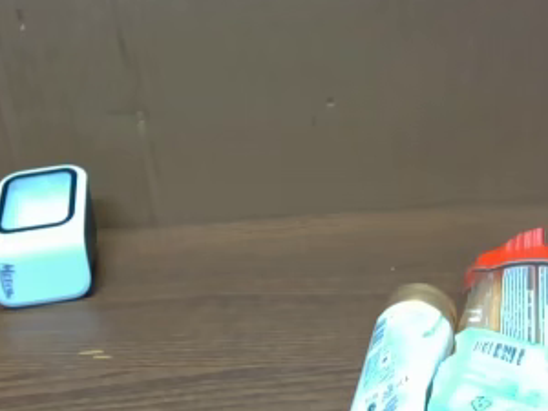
Checking: how far is point (262, 410) from my camera right now, in inches? Tell me briefly.
From where the picture was taken, point (262, 410) is about 14.3 inches away.

Checking: how far is point (369, 291) from my camera right now, in inches? Tell me briefly.
The camera sees point (369, 291) at a depth of 19.0 inches.

If you stretched a string from point (137, 391) straight to point (369, 291), how long would it be, in inches? Tell me briefly.
The straight-line distance between point (137, 391) and point (369, 291) is 8.0 inches.

Depth estimate for point (497, 318), please. Measure in inches. Tell me briefly.
Point (497, 318) sits 13.8 inches from the camera.

Not the pixel distance, the real one: how far is point (404, 402) from point (262, 410), in inches? Tell me briefly.
Going straight from point (404, 402) to point (262, 410) covers 4.2 inches.

How do point (137, 391) and point (17, 167) compare, which is closer to the camera? Tell me briefly.
Point (137, 391) and point (17, 167) differ in depth, and the closer of them is point (137, 391).

